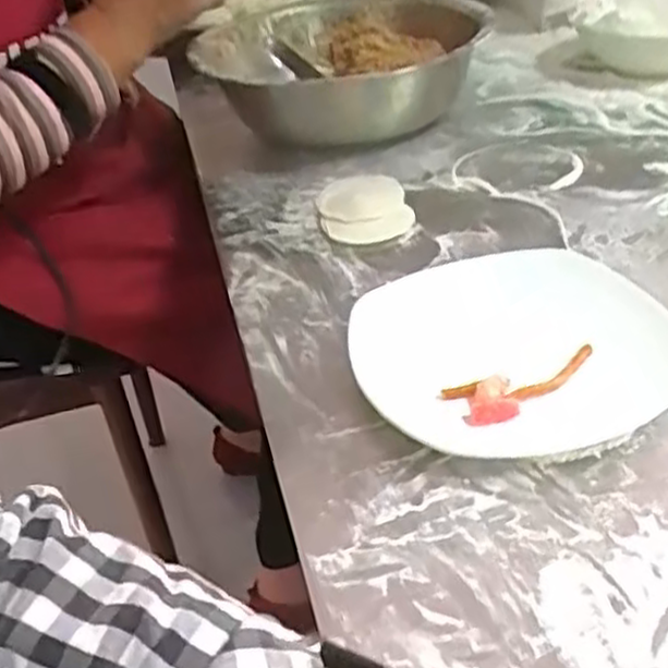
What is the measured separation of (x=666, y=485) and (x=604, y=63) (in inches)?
23.96

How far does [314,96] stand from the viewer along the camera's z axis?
2.471 feet

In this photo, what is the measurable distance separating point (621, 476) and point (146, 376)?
892 millimetres

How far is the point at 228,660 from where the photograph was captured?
217 mm

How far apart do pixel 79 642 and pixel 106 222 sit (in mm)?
702

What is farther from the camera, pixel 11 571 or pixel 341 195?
pixel 341 195

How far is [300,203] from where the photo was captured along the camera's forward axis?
0.699 meters

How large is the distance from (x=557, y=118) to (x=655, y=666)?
1.960ft

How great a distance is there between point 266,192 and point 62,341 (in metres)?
0.257

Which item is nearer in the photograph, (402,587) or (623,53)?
(402,587)

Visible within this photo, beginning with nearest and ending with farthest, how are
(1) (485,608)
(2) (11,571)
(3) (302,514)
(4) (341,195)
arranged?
(2) (11,571) < (1) (485,608) < (3) (302,514) < (4) (341,195)

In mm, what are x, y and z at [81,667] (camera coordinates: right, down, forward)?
(-65, 85, 214)

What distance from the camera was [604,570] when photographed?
0.362 m

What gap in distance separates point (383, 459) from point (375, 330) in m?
0.096

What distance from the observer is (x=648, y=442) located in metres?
0.423

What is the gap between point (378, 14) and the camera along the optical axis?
0.903 metres

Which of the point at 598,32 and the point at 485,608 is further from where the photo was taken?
the point at 598,32

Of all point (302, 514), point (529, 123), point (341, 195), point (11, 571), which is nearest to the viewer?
point (11, 571)

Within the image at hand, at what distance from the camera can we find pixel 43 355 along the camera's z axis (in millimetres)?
832

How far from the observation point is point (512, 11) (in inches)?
43.53

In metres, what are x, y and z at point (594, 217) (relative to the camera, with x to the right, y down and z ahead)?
(0.195, -0.087, 0.621)

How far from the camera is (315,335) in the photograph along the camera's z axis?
1.782ft

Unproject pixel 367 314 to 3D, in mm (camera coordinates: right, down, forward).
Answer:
(21, -12, 522)
